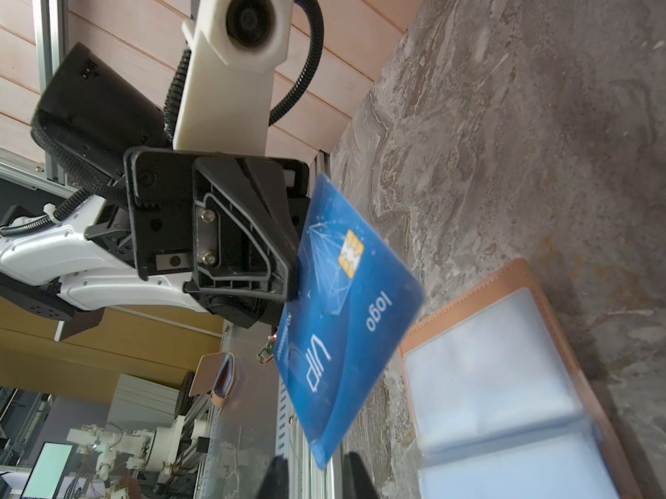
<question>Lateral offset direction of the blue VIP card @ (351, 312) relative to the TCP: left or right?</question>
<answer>Looks like right.</answer>
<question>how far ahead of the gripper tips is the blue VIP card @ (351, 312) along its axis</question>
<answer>Approximately 1.8 centimetres.</answer>
